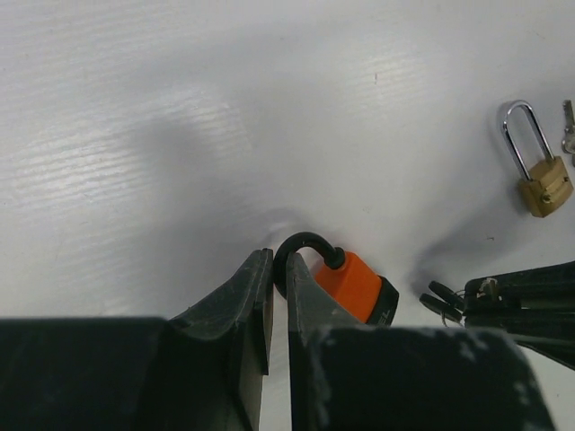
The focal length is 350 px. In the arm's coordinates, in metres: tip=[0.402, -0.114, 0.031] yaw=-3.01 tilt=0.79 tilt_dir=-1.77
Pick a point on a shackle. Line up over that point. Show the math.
Shackle: at (519, 103)
Spot straight below the gripper: (280, 257)
Error right in the image: about 0.150 m
Error up in the image: about 0.074 m
Image right, in the arm's axes = (cos(yaw), sin(yaw)) = (cos(-3.01), sin(-3.01)) = (-0.991, -0.131)
Image up, in the arm's axes = (-sin(yaw), cos(yaw)) = (0.131, -0.991)
Move = error right * image right + error up * image up = 0.150 * (-0.991, -0.131) + 0.074 * (0.131, -0.991) = (-0.139, -0.093) m
Target = tip + move = (0.402, -0.114) + (-0.139, -0.093) = (0.263, -0.207) m
Length of the move = sqrt((-0.139)^2 + (-0.093)^2) = 0.167 m
Lined up to begin with (within 0.02 m)? 0.167 >= 0.02, so no
